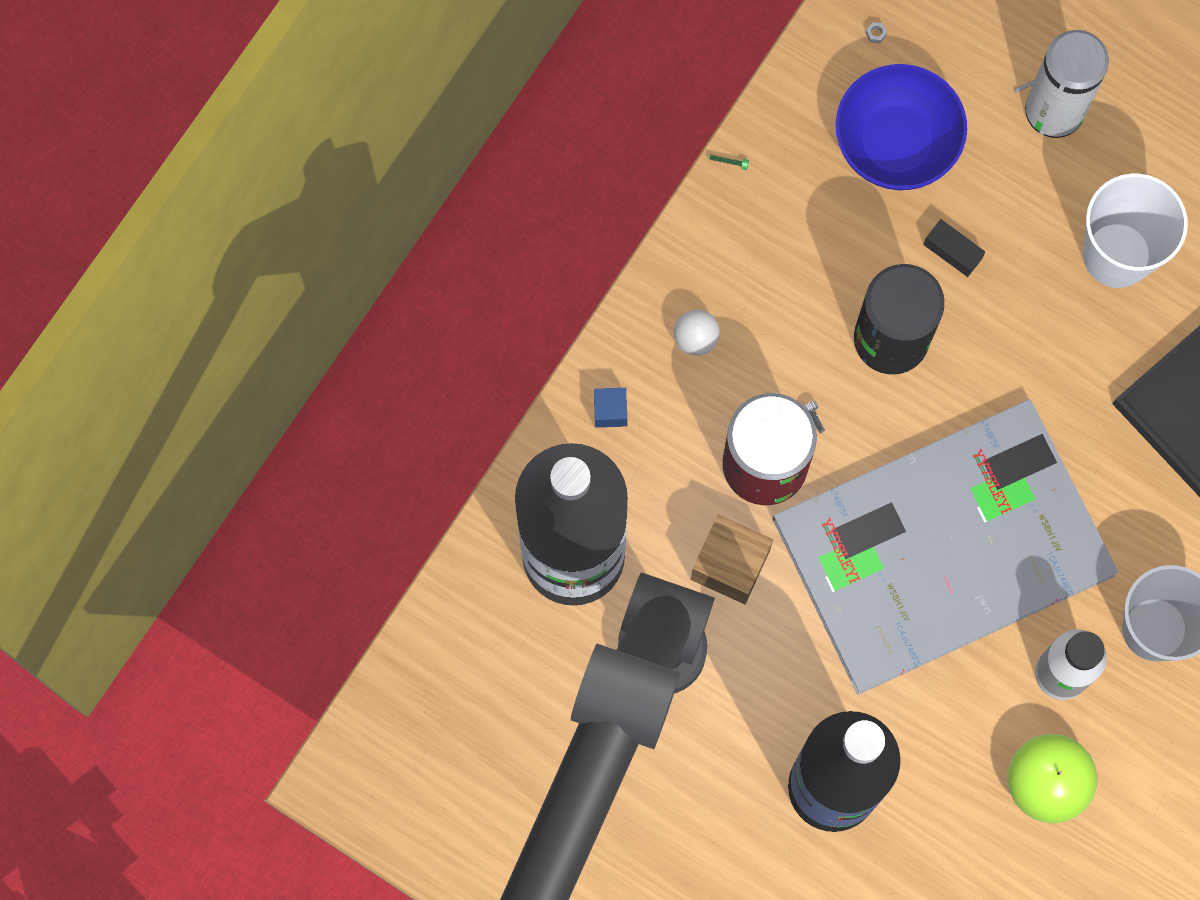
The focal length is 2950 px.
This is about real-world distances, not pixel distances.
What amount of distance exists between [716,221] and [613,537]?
40.6cm

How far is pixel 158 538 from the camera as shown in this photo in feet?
9.805

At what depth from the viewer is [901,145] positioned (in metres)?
2.602

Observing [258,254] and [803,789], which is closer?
[803,789]

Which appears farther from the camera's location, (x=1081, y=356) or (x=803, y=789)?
(x=1081, y=356)

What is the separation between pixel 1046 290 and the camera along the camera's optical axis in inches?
101.43

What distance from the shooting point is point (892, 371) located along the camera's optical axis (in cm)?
254.5

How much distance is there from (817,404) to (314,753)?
523mm

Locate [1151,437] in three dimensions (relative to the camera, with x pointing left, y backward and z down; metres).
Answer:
(-0.473, -2.529, -0.011)

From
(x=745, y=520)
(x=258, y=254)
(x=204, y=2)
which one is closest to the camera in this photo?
(x=745, y=520)

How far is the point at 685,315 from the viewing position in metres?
2.538

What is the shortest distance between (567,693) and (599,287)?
857mm

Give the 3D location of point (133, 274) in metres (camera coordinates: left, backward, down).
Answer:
(0.383, -2.418, -0.144)

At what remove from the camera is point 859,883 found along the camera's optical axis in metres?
2.461

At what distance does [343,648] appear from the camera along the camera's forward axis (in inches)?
124.82

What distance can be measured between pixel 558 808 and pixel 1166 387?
787 mm

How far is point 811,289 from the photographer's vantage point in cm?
257.6
